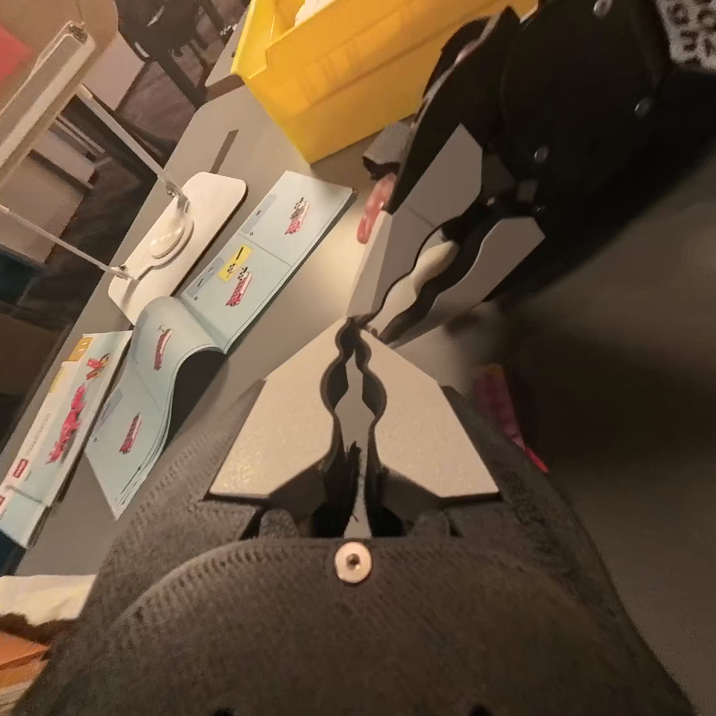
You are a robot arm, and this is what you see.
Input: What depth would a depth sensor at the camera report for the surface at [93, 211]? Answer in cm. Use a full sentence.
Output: Seen from the camera, the surface at [93, 211] lies at a depth of 282.1 cm.
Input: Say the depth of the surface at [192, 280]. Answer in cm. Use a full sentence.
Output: The estimated depth of the surface at [192, 280] from the camera is 35.6 cm.
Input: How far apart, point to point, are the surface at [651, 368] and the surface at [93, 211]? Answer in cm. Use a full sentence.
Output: Measured in 3D, the distance from the surface at [651, 368] to the surface at [93, 211] is 399.5 cm.
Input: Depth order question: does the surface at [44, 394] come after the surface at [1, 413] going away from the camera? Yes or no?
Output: No.
